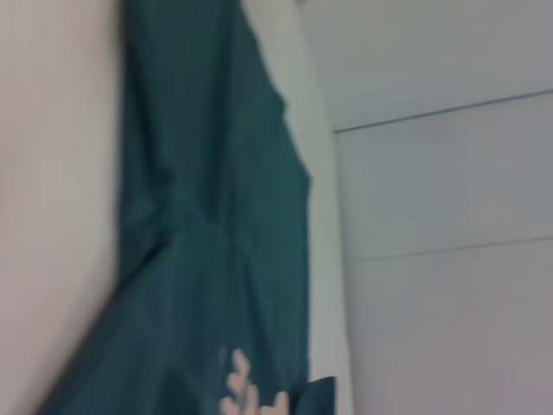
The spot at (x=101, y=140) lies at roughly 11.7 inches from the camera.
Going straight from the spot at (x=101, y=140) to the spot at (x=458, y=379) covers 35.5 inches.
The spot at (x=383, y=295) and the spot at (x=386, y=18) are 23.4 inches apart.
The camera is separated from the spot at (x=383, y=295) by 44.6 inches.
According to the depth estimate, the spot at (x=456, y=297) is 42.6 inches from the camera.
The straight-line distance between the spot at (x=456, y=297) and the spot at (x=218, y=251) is 32.3 inches.
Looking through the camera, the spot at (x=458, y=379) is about 39.1 inches away.
